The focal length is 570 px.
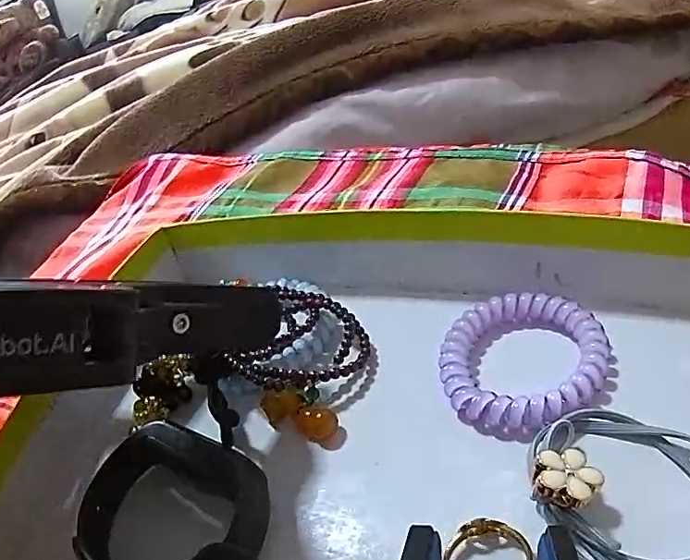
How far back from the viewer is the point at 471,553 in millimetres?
121

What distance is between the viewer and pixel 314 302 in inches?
7.63

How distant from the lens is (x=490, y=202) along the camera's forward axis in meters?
0.235

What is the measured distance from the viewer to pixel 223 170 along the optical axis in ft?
1.097

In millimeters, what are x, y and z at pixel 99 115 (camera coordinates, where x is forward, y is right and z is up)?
(755, -364, 251)

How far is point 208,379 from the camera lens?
17.6cm

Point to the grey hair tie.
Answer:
(659,513)

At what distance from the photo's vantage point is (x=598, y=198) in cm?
21.8

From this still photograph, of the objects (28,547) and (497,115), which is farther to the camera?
(497,115)

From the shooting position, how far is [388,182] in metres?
0.268

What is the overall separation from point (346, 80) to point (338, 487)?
398 millimetres

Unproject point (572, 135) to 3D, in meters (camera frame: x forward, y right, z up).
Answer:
(0.529, 0.217, 0.153)

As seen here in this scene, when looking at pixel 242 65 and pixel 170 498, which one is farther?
pixel 242 65

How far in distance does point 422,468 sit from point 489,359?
41 mm

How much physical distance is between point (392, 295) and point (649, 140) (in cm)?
52.4

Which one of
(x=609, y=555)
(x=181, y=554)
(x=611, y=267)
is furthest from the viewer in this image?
(x=611, y=267)

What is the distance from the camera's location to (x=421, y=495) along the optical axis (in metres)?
0.138

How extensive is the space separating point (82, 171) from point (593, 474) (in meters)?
0.495
